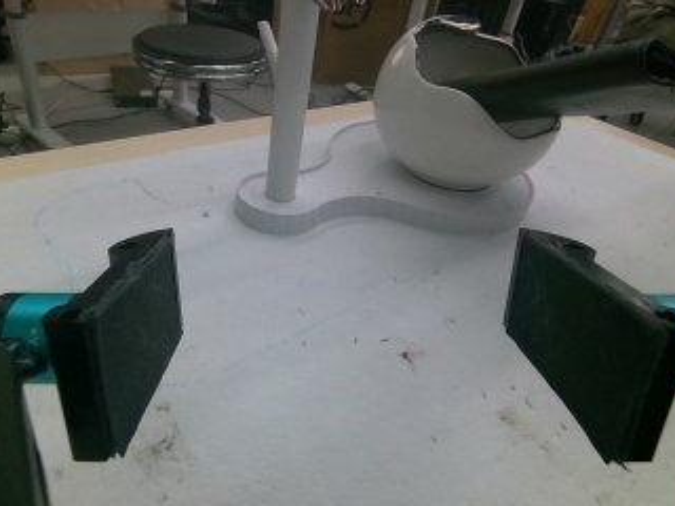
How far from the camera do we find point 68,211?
10.68 inches

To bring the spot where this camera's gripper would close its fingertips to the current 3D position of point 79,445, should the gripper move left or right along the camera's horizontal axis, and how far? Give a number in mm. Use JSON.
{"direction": "left", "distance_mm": 42}

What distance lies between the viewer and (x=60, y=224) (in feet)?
0.855

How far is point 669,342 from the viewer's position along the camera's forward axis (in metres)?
0.067

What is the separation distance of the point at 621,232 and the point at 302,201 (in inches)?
10.05

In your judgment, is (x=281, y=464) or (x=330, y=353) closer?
(x=281, y=464)

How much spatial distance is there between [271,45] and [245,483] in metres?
0.232

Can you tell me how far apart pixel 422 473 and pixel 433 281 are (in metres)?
0.124

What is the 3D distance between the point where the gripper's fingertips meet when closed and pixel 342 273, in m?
0.158

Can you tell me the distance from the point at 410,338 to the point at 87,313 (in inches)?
7.57

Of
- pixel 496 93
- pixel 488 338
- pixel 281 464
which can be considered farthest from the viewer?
pixel 496 93

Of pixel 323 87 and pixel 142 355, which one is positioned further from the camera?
pixel 323 87

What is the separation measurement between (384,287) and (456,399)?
0.077 metres

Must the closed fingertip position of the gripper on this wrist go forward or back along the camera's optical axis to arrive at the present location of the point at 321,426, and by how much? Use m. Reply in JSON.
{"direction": "forward", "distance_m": 0.076}

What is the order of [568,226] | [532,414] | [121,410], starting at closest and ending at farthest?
[121,410], [532,414], [568,226]

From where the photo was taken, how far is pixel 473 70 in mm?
367

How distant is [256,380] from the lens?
0.661ft

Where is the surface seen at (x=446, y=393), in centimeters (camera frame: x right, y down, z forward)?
(5.0, 6.5, 21.6)

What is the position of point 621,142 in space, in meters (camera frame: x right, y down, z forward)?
(0.329, -0.129, 0.556)

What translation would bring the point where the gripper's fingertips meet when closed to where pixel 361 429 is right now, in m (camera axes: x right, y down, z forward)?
(0.009, 0.066, 0.079)

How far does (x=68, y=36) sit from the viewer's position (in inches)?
58.25

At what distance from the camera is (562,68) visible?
0.248 metres

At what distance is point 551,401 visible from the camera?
223 millimetres

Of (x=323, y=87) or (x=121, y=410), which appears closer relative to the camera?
(x=121, y=410)

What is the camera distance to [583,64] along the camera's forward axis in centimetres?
23.7

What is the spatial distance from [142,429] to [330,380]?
0.268 feet

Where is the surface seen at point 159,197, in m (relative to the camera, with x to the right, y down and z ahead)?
(-0.121, -0.038, 0.302)
